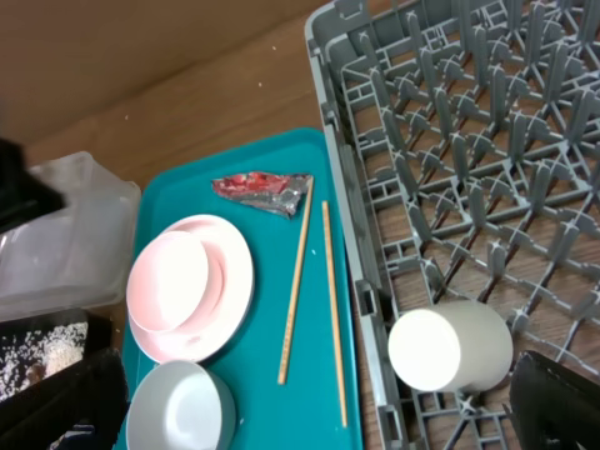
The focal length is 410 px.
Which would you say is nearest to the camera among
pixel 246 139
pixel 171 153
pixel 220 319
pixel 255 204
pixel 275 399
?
pixel 275 399

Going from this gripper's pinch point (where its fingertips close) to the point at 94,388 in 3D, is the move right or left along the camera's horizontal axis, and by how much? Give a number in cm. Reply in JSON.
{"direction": "left", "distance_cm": 4.6}

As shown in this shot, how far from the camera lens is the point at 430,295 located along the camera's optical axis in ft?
1.246

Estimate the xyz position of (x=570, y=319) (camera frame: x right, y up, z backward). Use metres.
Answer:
(0.232, -0.081, -0.336)

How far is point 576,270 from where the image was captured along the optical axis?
1.120 feet

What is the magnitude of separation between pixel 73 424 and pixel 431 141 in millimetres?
437

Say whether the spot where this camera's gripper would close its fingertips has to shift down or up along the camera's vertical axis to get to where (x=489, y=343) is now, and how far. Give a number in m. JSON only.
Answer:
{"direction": "down", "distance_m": 0.053}

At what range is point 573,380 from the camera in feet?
0.243

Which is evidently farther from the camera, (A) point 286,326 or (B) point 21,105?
(B) point 21,105

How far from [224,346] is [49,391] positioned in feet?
1.362

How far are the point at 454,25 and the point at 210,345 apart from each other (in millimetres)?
472

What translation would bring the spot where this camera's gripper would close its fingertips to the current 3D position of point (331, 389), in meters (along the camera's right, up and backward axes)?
(0.028, -0.129, -0.309)

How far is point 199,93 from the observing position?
2.158 ft

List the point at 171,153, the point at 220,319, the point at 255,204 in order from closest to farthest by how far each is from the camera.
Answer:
the point at 220,319
the point at 255,204
the point at 171,153

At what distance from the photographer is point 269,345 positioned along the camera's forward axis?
44.8 cm

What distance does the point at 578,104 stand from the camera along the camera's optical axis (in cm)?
32.7

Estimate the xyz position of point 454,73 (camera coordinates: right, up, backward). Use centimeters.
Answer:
(17.6, 17.3, -45.3)

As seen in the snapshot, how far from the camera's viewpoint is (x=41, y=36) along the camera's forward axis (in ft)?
2.028

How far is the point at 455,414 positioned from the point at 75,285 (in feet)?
1.456

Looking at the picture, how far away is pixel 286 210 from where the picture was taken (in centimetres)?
48.5

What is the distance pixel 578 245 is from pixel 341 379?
25.0 centimetres

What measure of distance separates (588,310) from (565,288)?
0.067 metres

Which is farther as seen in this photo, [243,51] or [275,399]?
[243,51]

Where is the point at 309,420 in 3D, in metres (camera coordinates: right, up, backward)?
(0.010, -0.194, -0.402)

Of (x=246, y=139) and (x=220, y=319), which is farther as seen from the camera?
(x=246, y=139)

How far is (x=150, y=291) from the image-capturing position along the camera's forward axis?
1.608ft

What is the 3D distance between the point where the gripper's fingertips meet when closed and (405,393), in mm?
299
